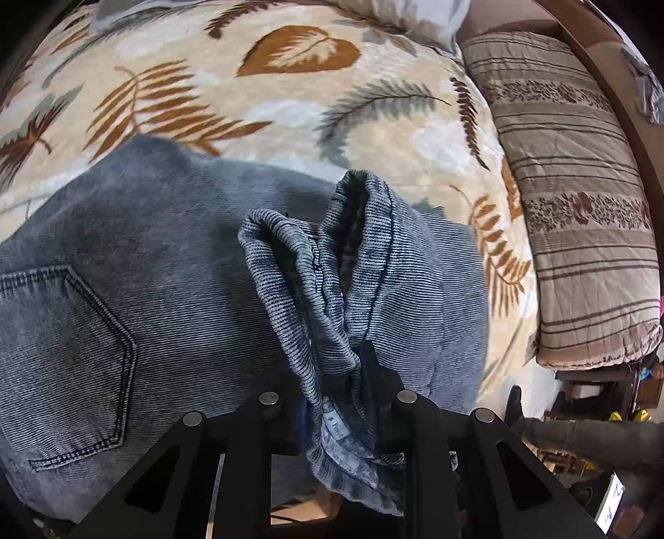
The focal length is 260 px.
the spot at (302, 183) depth (from camera): 6.2 inches
farther one between the spot at (349, 128) and the spot at (518, 181): The spot at (518, 181)
the spot at (200, 326) distance from viewpoint: 4.9 inches
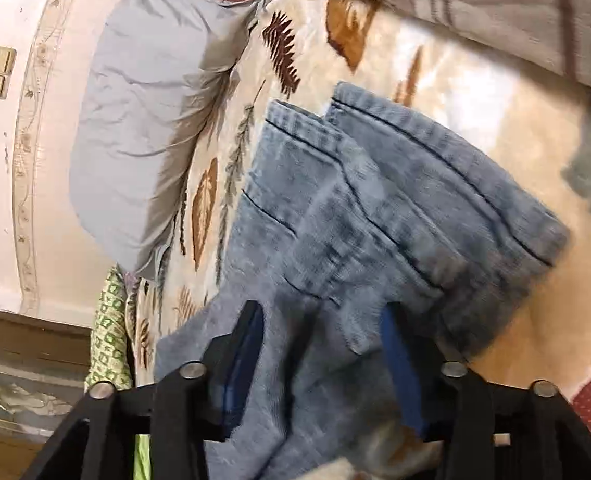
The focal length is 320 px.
the spot at (431, 87) depth (from camera): 5.8 inches
farther one between the spot at (160, 479) and the spot at (46, 245): The spot at (46, 245)
the spot at (543, 243) distance from viewpoint: 3.5 inches
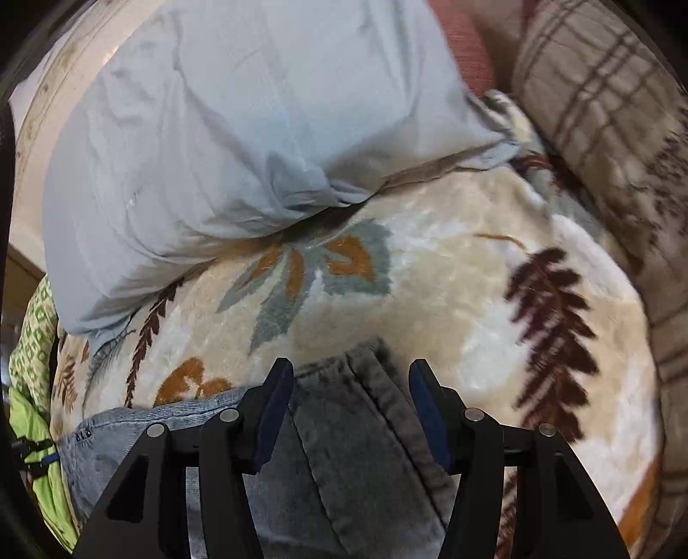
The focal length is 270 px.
the spot at (406, 302) depth (from camera): 6.6 inches
farther one between the spot at (166, 433) and the spot at (294, 260): The spot at (294, 260)
the spot at (321, 402) distance from viewpoint: 6.0 inches
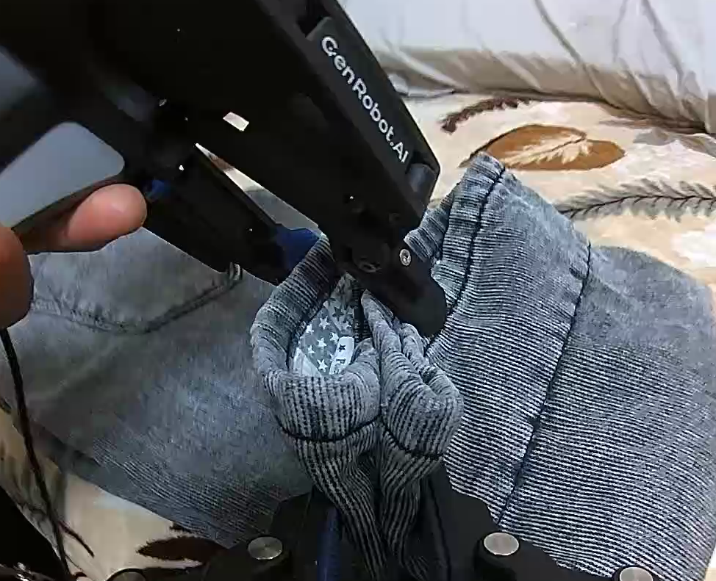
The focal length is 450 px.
the spot at (262, 446) depth (from camera): 5.9 inches
farther one between the spot at (137, 301) and the spot at (556, 507): The spot at (137, 301)
the spot at (497, 23) distance from viewpoint: 18.4 inches
